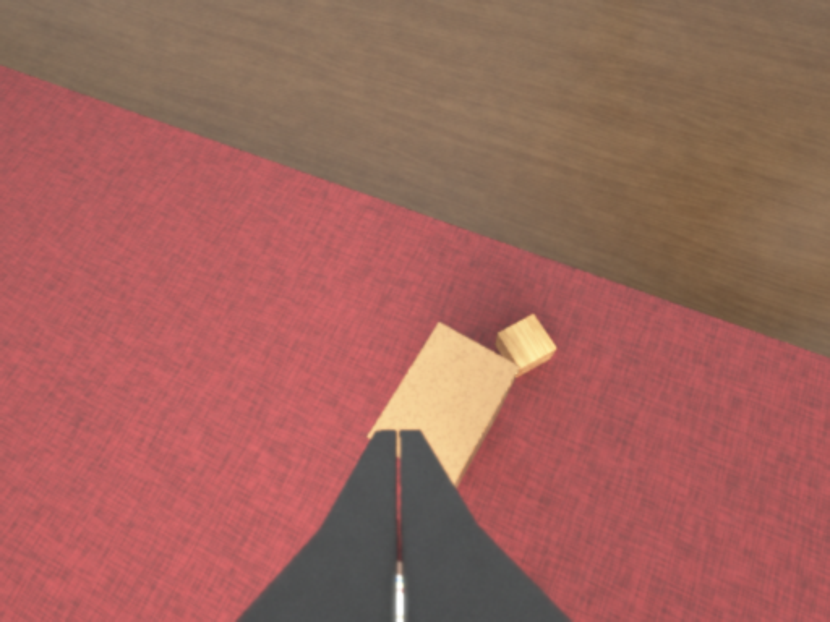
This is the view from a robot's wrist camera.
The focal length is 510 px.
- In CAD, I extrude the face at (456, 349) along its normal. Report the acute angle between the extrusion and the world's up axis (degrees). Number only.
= 0
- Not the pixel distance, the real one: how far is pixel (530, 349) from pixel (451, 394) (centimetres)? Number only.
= 19.8
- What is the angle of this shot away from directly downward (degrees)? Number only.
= 21
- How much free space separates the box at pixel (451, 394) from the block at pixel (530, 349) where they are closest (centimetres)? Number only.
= 4.3
